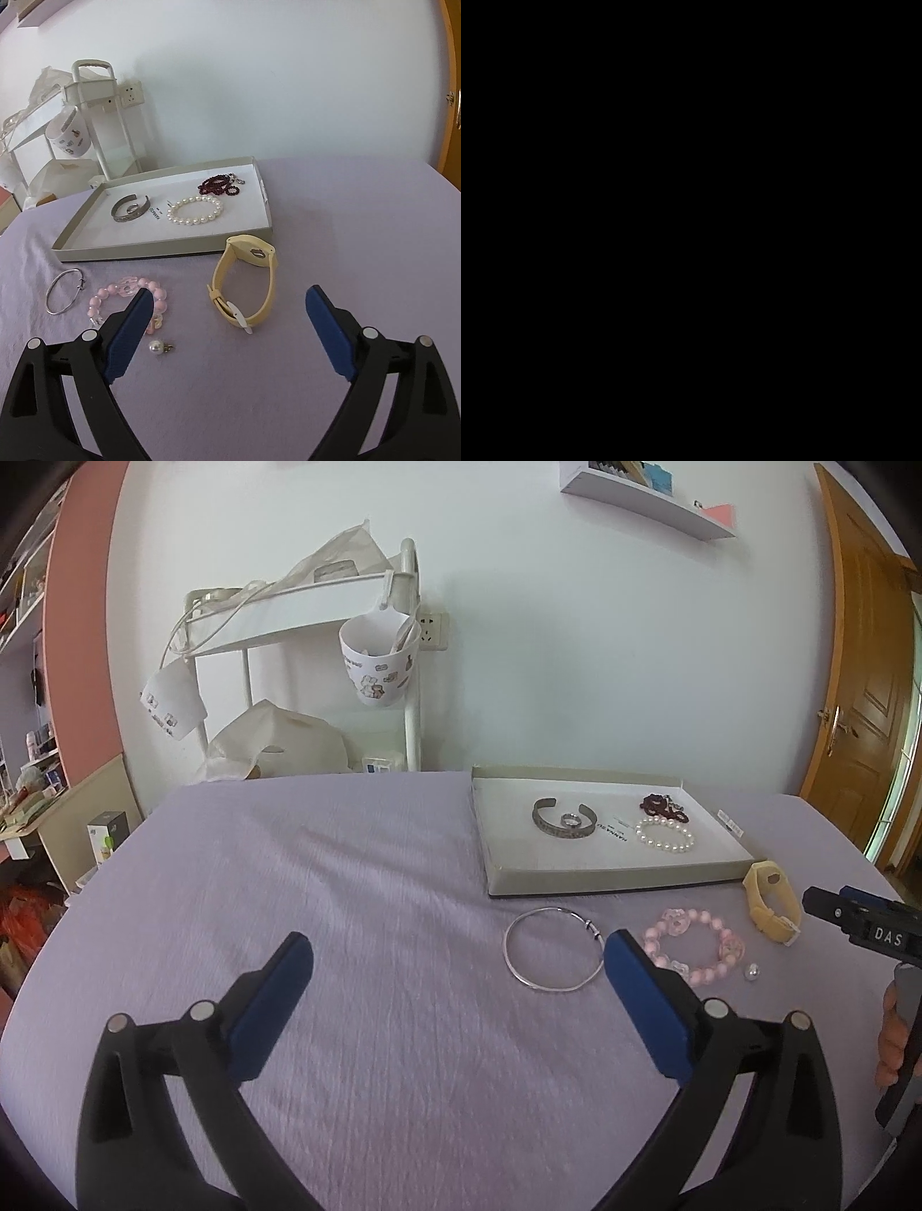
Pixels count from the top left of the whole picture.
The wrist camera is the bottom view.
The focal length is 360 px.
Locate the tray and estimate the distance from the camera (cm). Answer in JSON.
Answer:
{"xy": [612, 880], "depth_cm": 25.3}

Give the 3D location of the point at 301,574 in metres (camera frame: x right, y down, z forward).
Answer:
(-0.207, -0.346, 0.335)

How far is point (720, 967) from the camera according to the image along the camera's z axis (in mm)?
187

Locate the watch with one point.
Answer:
[770, 906]

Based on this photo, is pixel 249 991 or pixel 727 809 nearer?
pixel 249 991

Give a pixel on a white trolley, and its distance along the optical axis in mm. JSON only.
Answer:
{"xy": [288, 610], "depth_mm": 363}

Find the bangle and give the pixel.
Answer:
(554, 949)

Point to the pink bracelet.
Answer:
[701, 946]

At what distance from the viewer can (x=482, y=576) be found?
58.5 cm

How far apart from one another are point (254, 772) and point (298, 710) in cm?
36.0

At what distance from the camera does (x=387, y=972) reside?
0.202m

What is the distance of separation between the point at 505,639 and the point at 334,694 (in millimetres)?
398

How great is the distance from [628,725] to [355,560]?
699mm

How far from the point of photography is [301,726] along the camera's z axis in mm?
545

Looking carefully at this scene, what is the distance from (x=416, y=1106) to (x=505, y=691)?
2.481 feet

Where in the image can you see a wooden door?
(864,692)

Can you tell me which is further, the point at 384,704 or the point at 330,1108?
the point at 384,704

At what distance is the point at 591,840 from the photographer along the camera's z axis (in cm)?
32.6

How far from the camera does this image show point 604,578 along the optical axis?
0.575 m

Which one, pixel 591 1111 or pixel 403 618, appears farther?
pixel 403 618

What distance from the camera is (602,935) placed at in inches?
8.98

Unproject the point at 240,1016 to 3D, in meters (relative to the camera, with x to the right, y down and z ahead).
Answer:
(-0.049, 0.040, 0.061)

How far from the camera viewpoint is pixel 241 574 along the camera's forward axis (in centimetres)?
52.1
